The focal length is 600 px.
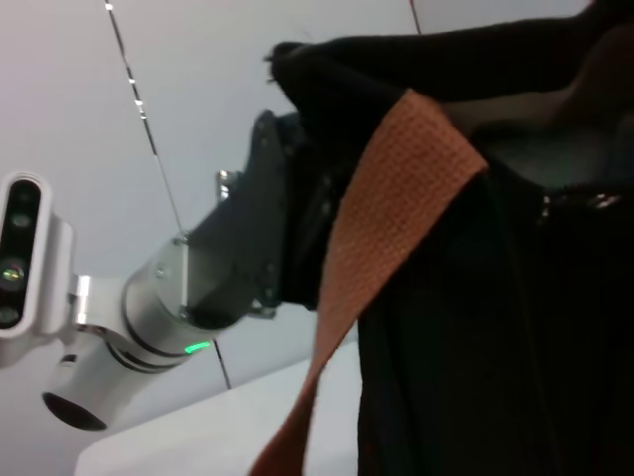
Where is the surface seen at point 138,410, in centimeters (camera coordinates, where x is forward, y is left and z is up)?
(75.4, 23.1, -21.3)

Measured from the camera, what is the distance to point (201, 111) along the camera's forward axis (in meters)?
0.770

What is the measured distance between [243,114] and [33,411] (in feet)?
1.446

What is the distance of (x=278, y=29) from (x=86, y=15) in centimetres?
23.6

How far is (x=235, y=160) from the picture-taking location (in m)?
0.789

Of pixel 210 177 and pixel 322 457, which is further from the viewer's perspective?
pixel 210 177

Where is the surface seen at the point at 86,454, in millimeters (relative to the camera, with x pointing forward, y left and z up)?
(714, 279, -254)

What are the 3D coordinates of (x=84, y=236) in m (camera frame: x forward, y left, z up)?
(0.732, 0.290, 0.004)

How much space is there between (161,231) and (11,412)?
0.268 metres

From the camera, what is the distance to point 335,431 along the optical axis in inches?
23.88

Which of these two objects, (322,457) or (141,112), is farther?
(141,112)

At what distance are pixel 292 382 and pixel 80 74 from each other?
0.451 metres

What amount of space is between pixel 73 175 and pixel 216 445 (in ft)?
1.178

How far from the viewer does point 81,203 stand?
28.68 inches

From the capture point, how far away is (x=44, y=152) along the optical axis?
71.2cm

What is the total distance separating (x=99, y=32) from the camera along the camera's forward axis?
72.5cm

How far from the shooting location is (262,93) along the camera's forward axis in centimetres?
79.7

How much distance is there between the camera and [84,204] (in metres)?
0.730

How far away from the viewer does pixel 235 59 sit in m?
0.781

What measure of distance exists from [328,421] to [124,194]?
36.9cm

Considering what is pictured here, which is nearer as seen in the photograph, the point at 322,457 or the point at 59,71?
the point at 322,457
